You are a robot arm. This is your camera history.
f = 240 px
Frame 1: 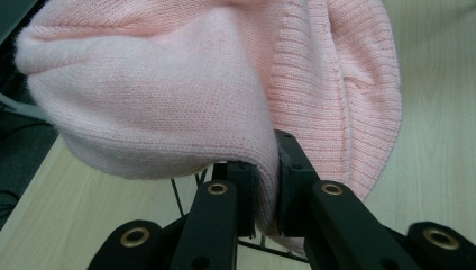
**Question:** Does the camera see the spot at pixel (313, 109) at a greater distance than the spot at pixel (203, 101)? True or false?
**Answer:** True.

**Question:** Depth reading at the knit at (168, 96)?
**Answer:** 7.9 cm.

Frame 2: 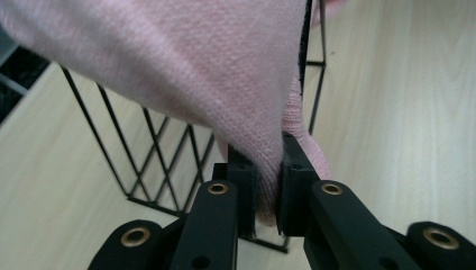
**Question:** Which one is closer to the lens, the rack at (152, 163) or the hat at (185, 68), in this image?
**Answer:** The hat.

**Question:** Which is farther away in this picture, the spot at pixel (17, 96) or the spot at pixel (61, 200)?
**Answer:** The spot at pixel (17, 96).

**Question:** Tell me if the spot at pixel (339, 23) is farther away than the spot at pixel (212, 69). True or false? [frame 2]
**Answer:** True.

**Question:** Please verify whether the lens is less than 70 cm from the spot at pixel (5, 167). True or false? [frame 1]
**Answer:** False.

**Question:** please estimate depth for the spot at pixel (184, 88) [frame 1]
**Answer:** 8.2 cm.

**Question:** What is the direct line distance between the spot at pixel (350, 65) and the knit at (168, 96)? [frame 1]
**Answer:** 11.6 cm.

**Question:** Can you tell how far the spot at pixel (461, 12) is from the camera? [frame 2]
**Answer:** 25.3 cm.

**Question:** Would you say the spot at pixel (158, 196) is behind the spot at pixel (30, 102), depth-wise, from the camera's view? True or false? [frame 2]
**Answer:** False.

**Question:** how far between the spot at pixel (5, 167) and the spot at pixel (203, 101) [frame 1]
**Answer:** 168.5 cm.

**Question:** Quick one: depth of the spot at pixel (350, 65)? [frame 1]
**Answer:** 14.6 cm.

